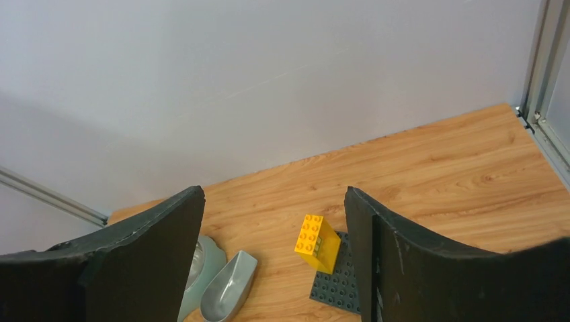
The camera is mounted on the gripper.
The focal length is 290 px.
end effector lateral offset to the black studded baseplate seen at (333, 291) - right 0.092 metres
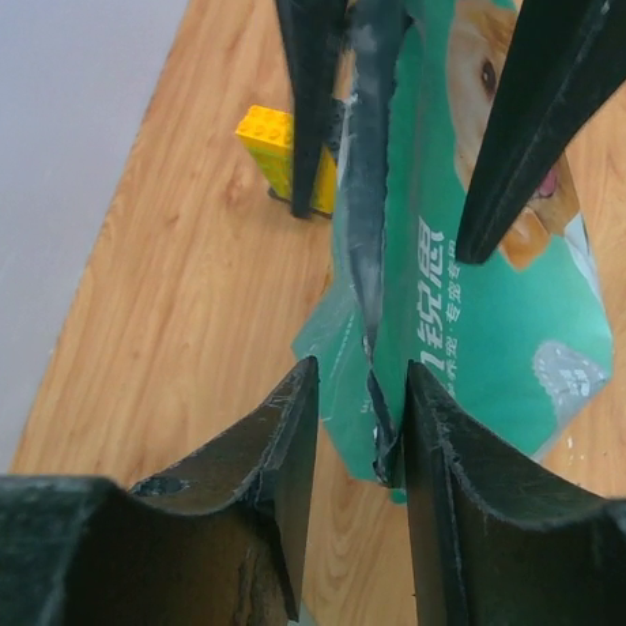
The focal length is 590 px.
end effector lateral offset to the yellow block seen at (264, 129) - left 0.084 metres
